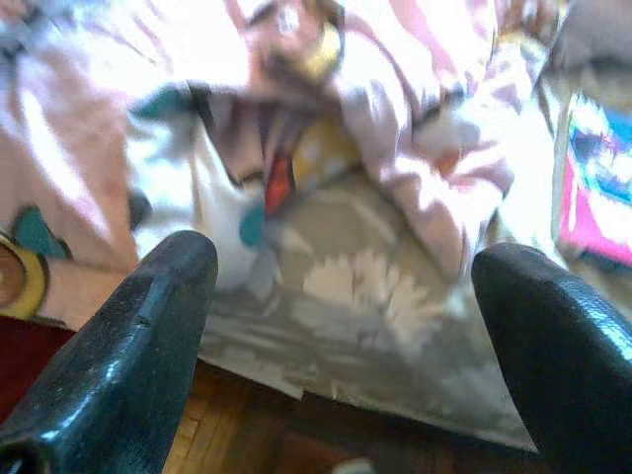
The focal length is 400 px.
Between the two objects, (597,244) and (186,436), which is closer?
(597,244)

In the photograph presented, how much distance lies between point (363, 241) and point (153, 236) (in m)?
0.13

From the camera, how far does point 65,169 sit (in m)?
0.26

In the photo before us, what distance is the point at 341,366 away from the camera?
363mm

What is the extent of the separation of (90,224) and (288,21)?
0.566 ft

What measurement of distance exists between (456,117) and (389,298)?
0.13 meters

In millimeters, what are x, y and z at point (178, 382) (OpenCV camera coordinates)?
(-26, 27, 74)

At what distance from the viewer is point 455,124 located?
0.26 metres

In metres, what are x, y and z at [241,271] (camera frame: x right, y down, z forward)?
(-0.047, 0.020, 0.240)

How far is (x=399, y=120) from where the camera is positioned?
23.0cm

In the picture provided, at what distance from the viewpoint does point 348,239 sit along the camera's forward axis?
0.885 ft

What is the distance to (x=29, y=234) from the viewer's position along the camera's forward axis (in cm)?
26.7

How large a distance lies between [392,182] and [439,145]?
0.04 m

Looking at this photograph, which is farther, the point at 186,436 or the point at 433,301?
the point at 186,436

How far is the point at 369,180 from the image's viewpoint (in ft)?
0.88

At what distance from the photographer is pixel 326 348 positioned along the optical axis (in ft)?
1.10

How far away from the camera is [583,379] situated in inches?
2.49

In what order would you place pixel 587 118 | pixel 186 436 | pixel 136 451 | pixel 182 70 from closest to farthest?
pixel 136 451 → pixel 182 70 → pixel 587 118 → pixel 186 436

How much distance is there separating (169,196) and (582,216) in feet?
0.88

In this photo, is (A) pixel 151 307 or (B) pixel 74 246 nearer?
(A) pixel 151 307

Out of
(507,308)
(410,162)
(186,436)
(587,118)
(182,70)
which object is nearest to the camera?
(507,308)

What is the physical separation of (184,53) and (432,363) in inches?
11.62

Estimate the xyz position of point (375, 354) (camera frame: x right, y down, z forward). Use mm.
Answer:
(44, 92, 314)
